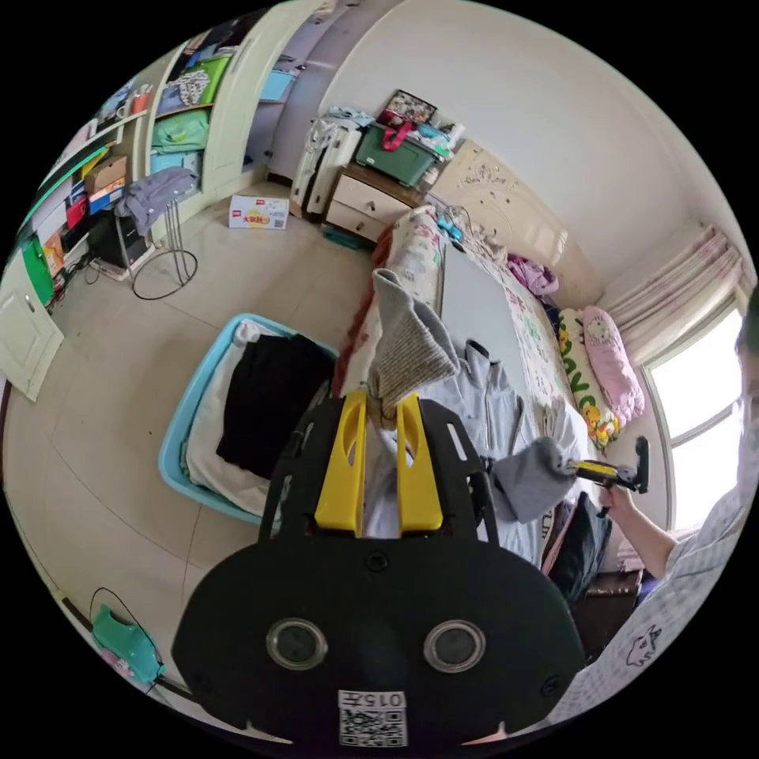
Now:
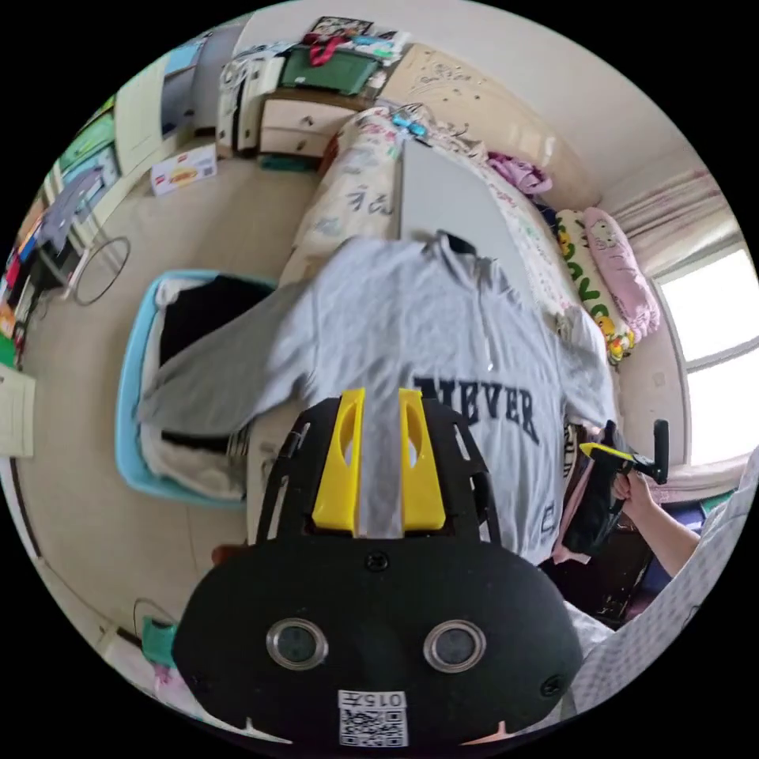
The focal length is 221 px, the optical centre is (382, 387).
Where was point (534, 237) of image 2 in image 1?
[536, 337]
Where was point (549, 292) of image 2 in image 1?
[542, 386]
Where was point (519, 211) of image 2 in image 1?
[526, 313]
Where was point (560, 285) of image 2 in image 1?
[553, 380]
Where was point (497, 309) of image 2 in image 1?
[497, 404]
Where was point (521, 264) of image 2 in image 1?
[521, 365]
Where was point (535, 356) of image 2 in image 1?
[522, 440]
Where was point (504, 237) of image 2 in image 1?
[510, 342]
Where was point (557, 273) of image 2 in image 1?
[552, 369]
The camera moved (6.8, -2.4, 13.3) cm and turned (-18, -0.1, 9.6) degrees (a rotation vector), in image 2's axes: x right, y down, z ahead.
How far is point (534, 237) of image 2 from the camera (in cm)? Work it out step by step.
Match in image 1: (536, 337)
Lens distortion: too large to triangulate
Estimated depth ≈ 66.3 cm
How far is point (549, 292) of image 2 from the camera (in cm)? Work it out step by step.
Match in image 1: (542, 386)
Lens distortion: too large to triangulate
Estimated depth ≈ 55.4 cm
